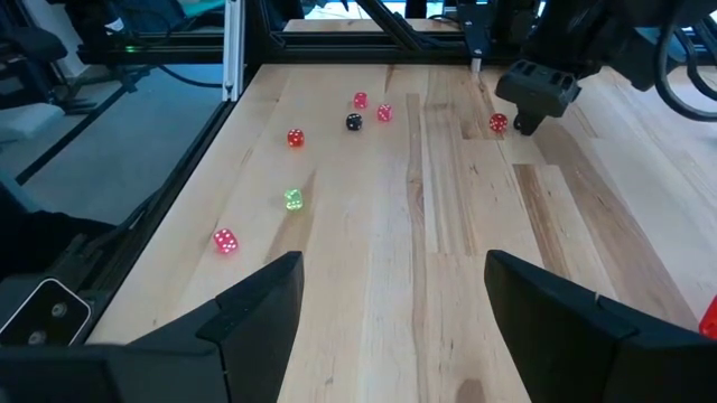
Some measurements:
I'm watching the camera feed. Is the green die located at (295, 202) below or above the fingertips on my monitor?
above
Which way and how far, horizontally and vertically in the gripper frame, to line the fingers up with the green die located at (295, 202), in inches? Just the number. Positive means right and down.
-2.9, 2.2
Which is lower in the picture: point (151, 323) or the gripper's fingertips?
point (151, 323)
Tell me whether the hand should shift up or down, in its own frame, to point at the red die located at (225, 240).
down
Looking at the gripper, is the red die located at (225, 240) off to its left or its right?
left
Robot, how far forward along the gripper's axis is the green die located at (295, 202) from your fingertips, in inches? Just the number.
7.9
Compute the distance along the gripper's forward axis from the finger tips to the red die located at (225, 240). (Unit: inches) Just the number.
6.2
